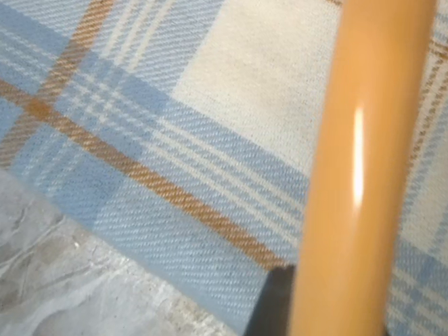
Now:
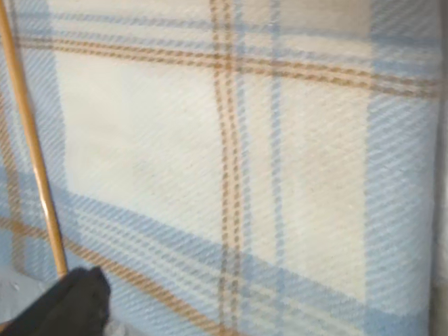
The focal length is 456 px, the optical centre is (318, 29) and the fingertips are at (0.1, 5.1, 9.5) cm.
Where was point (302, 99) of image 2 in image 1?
out of view
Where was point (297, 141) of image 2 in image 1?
out of view
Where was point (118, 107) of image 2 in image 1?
[300, 43]
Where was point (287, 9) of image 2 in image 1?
out of view
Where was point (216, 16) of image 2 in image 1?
out of view
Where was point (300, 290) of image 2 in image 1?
out of view
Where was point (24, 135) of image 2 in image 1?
[134, 18]
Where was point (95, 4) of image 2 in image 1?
out of view
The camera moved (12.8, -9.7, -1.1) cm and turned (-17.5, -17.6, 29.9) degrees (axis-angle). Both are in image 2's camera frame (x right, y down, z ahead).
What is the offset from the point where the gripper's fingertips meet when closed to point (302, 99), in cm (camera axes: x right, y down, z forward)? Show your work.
In image 1: out of view, so can't triangulate
Estimated depth: about 15.6 cm
Right of the camera: about -0.5 cm
Down from the camera: about 2.2 cm
Offset = (right, down, depth) - fingertips = (-0.5, 2.2, 15.6) - (0.1, 5.1, 9.5) = (-0.6, -2.9, 6.1) cm
Between the fingers? no
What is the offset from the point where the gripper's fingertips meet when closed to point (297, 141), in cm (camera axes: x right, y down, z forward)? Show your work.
In image 1: out of view, so can't triangulate
Estimated depth: about 15.9 cm
Right of the camera: about -0.7 cm
Down from the camera: about 3.6 cm
Offset = (right, down, depth) - fingertips = (-0.7, 3.6, 15.9) - (0.1, 5.1, 9.5) = (-0.8, -1.5, 6.4) cm
Between the fingers? no
